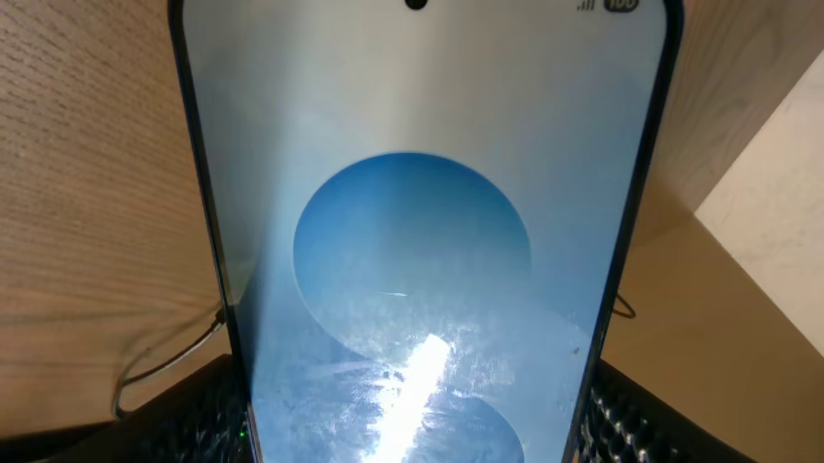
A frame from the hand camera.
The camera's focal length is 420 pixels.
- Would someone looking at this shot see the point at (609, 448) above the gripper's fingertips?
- no
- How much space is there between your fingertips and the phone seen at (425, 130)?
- about 5.7 cm
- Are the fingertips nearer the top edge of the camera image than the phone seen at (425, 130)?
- no
